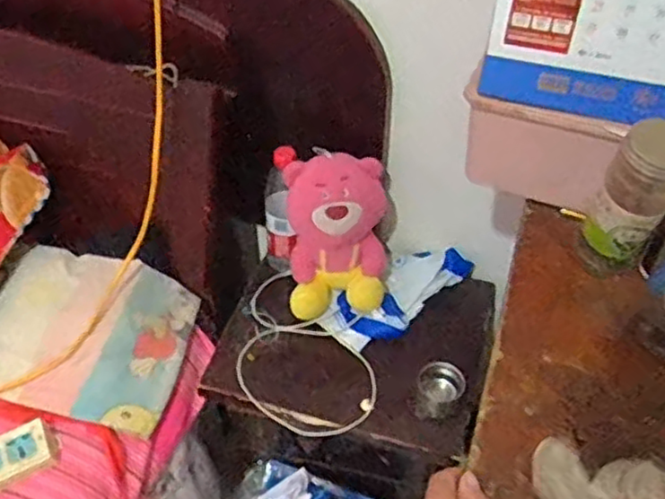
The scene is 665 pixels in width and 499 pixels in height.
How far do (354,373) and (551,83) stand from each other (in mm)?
545

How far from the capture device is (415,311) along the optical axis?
3.503ft

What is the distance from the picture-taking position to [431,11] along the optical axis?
87.1 cm

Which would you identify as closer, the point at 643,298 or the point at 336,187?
the point at 643,298

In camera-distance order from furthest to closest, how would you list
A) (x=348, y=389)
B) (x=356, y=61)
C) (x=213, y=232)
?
(x=213, y=232)
(x=348, y=389)
(x=356, y=61)

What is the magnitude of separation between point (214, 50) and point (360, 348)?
1.579 ft

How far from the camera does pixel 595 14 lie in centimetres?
55.9

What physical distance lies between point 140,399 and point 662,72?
75.9 cm

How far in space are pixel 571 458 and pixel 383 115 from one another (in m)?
0.571

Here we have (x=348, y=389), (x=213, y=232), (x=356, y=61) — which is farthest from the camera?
(x=213, y=232)

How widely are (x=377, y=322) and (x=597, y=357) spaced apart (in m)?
0.483

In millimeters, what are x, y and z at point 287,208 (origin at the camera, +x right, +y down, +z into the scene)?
(-67, -61, 1024)

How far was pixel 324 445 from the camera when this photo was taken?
107.6 cm

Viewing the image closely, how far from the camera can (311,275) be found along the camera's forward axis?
1070mm

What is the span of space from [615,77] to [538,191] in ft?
0.499

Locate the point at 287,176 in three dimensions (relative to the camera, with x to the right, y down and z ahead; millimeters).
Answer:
(-65, -106, 990)

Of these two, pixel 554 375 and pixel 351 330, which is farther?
pixel 351 330

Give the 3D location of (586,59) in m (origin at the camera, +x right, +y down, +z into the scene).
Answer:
(0.217, -0.162, 0.584)

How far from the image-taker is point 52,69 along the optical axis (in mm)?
1049

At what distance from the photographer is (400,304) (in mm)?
1081

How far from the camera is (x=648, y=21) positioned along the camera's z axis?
0.552 m

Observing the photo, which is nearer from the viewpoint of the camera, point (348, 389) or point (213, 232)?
point (348, 389)

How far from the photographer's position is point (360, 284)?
3.457 ft
